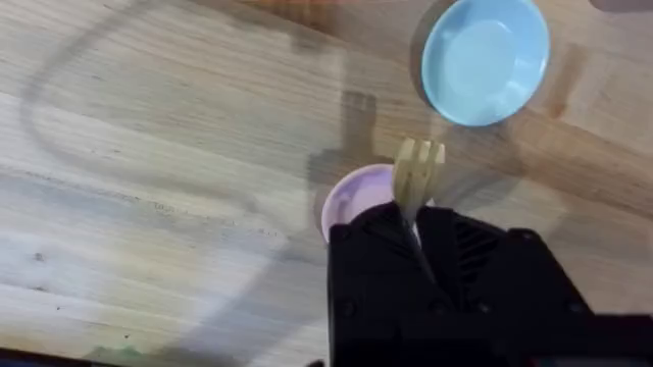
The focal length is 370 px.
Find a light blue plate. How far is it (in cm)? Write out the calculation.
Pixel: (486, 50)
Edges: (422, 63), (546, 63)
Size in the image = 546 - 422 = 124 px
Real size ~ 7.9 cm
Distance from the camera = focal length * real size / size in the image = 370 * 7.9 / 124 = 23.6 cm
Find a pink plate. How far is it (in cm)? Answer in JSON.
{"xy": [361, 192], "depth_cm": 25.7}
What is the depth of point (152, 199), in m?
0.252
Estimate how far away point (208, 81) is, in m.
0.228
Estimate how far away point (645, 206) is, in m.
0.291
